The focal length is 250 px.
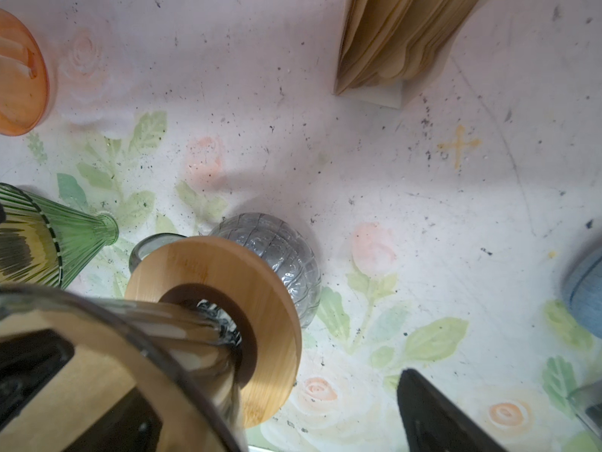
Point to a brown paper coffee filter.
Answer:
(91, 391)

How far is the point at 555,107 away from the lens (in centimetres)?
17.8

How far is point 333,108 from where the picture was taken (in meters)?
0.20

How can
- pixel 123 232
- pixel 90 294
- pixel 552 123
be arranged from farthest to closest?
1. pixel 90 294
2. pixel 123 232
3. pixel 552 123

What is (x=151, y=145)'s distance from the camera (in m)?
0.23

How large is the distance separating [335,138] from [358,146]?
1.9 centimetres

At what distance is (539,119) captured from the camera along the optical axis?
181 millimetres

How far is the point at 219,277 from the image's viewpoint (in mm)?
115

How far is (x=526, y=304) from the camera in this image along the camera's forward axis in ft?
0.65

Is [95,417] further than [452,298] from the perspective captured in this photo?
No

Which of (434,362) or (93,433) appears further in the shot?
(434,362)

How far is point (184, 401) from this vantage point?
49 millimetres

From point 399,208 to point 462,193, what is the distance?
0.04 metres

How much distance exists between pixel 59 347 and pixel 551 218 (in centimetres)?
27.8

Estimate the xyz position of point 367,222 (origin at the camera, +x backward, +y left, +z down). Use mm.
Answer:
(-209, -53, -2)

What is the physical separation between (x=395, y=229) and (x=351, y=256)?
1.56 inches

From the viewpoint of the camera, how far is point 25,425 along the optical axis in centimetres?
7.6

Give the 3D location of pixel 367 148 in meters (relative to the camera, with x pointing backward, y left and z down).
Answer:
(-0.201, -0.050, -0.054)
